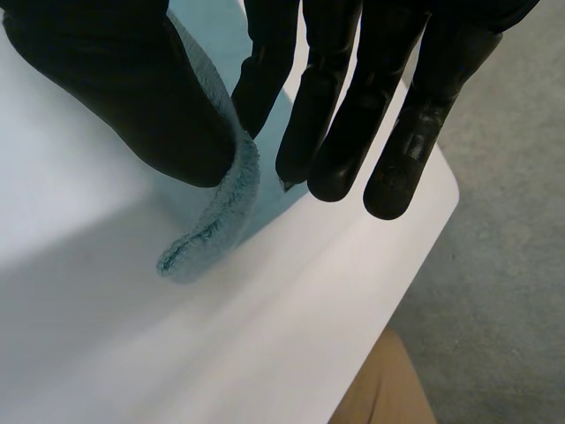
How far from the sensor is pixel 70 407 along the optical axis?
219 millimetres

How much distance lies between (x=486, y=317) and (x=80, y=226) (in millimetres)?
870

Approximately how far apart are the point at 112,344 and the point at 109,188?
0.111 m

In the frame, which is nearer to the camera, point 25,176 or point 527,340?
point 25,176

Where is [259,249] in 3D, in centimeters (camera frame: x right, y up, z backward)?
(-1.9, -3.9, -33.7)

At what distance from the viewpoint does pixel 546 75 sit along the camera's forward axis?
1.806 feet

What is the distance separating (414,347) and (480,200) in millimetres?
505

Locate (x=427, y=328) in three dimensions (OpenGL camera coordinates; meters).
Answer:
(0.396, -0.318, -0.924)

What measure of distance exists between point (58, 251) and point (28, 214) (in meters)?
0.030

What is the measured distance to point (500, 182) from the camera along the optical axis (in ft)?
2.158

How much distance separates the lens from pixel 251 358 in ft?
0.989

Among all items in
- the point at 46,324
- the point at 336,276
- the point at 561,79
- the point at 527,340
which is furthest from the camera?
the point at 527,340

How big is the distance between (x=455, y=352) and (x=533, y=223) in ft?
1.399

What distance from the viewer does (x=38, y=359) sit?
21.4 centimetres

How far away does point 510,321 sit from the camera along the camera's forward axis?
30.27 inches

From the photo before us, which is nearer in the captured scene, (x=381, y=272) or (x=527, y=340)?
(x=381, y=272)

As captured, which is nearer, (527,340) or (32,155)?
(32,155)

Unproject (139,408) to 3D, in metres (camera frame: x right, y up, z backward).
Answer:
(-0.098, -0.140, -0.241)

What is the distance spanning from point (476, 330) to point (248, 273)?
757mm

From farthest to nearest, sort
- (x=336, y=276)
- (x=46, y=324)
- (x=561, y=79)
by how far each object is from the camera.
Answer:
(x=561, y=79) → (x=336, y=276) → (x=46, y=324)

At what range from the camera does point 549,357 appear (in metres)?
0.750

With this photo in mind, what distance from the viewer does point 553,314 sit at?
27.78 inches

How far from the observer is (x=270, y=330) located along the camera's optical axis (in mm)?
321
